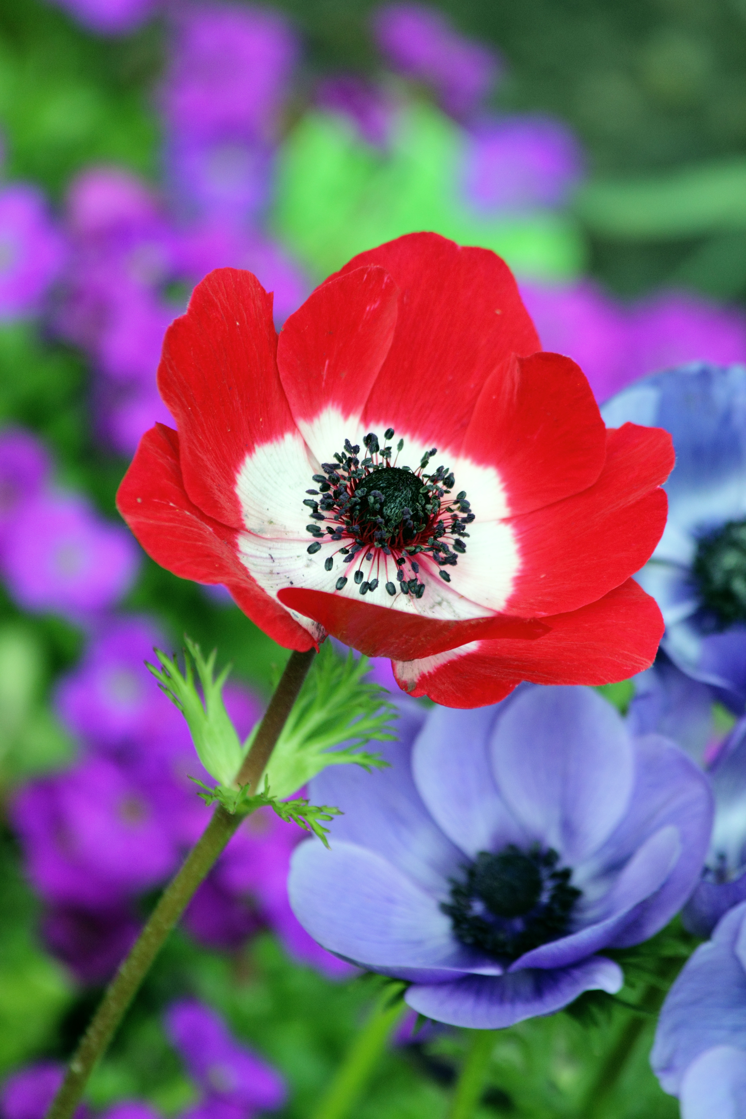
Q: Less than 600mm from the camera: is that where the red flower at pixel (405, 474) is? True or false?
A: True.
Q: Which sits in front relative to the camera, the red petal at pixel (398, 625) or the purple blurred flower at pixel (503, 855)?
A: The red petal.
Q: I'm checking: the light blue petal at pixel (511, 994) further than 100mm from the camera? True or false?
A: True.
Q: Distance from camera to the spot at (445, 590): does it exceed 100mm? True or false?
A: True.
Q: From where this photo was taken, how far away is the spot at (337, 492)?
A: 241mm.
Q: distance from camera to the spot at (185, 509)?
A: 208mm.
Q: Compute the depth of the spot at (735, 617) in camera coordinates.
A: 263mm.
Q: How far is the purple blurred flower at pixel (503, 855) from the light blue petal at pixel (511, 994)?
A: 30mm.
